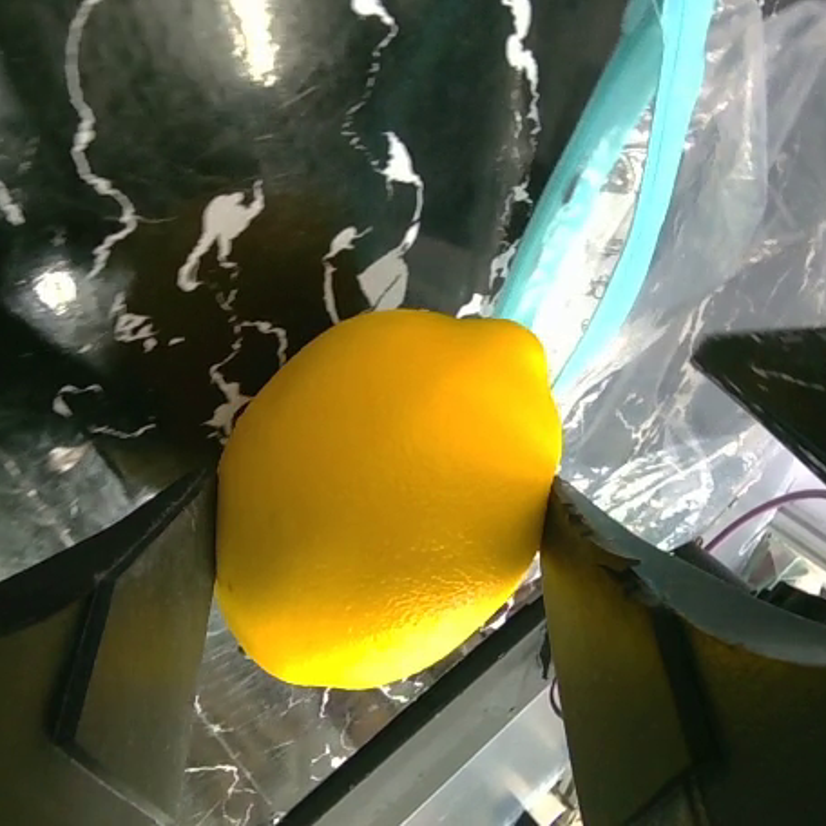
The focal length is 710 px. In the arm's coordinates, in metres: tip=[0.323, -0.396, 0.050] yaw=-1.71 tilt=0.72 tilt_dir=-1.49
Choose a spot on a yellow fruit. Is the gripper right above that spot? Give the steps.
Yellow fruit: at (388, 491)
Spot straight below the gripper: (381, 489)
Gap right in the image ≈ -0.012 m
Gap up in the image ≈ 0.022 m
Image right, in the arm's axes = (cos(yaw), sin(yaw)) = (cos(-1.71), sin(-1.71)) = (-0.139, -0.990)
Image up, in the arm's axes = (-sin(yaw), cos(yaw)) = (0.990, -0.139)
Move = gap right × image right + gap up × image up = -0.012 × (-0.139, -0.990) + 0.022 × (0.990, -0.139) = (0.023, 0.009) m
Target = tip + move = (0.323, -0.396) + (0.023, 0.009) = (0.346, -0.387) m
Length of the move = √(0.023² + 0.009²) = 0.025 m
Lined up (within 0.02 m)? 0.025 ≥ 0.02, so no
